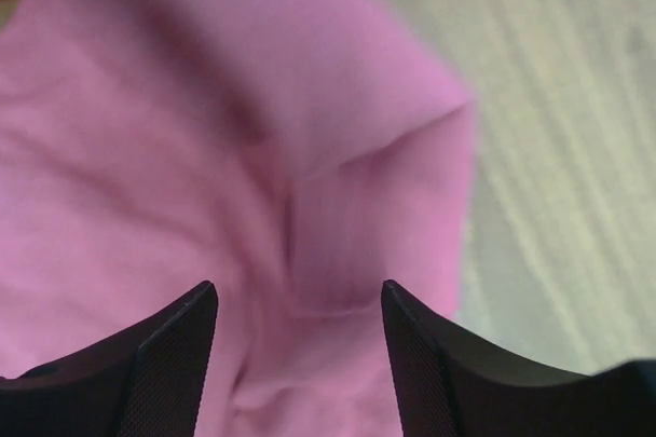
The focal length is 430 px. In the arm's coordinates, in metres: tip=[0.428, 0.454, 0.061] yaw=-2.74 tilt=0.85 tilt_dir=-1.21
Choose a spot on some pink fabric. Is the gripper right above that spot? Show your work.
Pink fabric: at (244, 132)
Spot straight below the gripper: (295, 277)
Error right in the picture ≈ -0.022 m
Error up in the picture ≈ 0.064 m
Picture right, in the arm's axes = (cos(yaw), sin(yaw)) = (cos(-2.74), sin(-2.74)) = (-0.920, -0.391)
Picture up, in the arm's axes = (-sin(yaw), cos(yaw)) = (0.391, -0.920)
Move = error right × picture right + error up × picture up = -0.022 × (-0.920, -0.391) + 0.064 × (0.391, -0.920) = (0.045, -0.050) m
New position = tip + move = (0.428, 0.454) + (0.045, -0.050) = (0.473, 0.404) m
Distance to move = √(0.045² + (-0.050)²) = 0.067 m
Lined up (within 0.02 m)? 0.067 ≥ 0.02, so no
